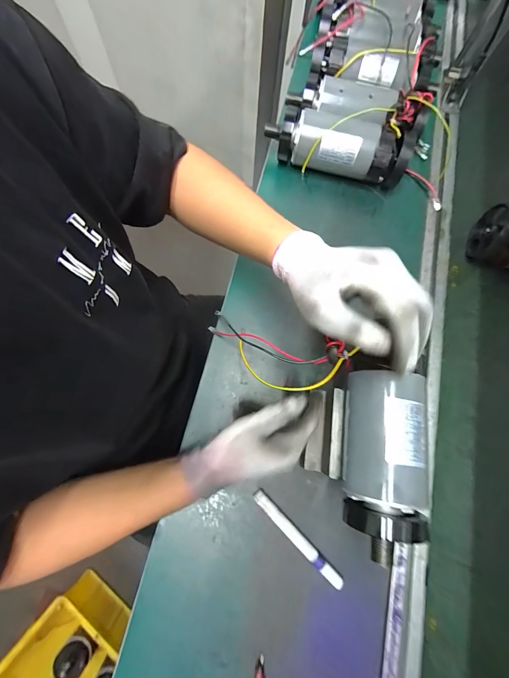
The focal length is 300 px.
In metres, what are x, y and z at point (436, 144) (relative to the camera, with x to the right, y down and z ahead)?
(0.341, -0.363, 0.552)

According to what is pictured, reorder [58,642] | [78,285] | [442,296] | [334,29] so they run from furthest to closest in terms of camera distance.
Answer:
[58,642]
[334,29]
[442,296]
[78,285]

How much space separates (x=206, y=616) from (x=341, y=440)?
0.27 m

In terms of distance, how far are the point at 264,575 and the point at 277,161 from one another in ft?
2.13

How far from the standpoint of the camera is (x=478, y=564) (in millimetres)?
421

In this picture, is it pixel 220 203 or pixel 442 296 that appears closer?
pixel 220 203

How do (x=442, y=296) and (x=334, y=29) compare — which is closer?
(x=442, y=296)

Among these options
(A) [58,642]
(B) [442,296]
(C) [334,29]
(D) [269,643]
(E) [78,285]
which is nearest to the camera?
(E) [78,285]

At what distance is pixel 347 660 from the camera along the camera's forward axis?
0.35 metres

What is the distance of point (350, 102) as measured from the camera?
50.9cm

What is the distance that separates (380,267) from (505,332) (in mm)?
429

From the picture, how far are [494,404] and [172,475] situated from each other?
51.9cm

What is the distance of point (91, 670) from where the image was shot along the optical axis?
102.8cm

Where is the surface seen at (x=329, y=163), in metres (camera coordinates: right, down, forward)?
(0.129, -0.301, 0.509)

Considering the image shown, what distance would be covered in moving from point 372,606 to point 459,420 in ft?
0.88

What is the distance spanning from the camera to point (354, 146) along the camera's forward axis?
0.48 metres

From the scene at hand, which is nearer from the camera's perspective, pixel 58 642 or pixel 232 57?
pixel 232 57

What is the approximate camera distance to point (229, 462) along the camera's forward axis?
0.30m

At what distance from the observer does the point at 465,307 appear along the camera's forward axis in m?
0.49

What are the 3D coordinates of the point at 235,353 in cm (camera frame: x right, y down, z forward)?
(-2.8, 2.2, 44.7)

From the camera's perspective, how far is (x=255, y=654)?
1.135 feet

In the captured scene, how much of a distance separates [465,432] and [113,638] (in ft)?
3.48

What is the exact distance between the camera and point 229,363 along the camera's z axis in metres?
0.44
